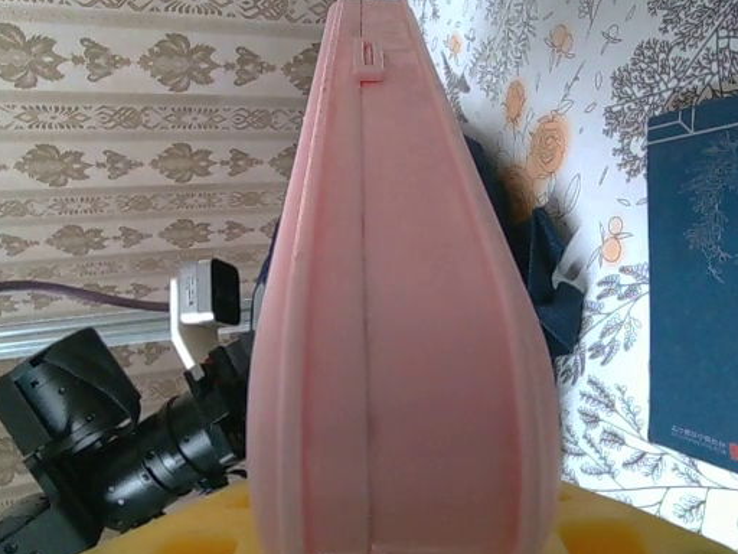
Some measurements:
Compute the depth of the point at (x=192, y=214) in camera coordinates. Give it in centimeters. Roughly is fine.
About 75 cm.
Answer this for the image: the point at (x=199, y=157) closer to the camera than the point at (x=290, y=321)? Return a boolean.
False
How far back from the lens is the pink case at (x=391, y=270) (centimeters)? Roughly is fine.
About 6 cm.
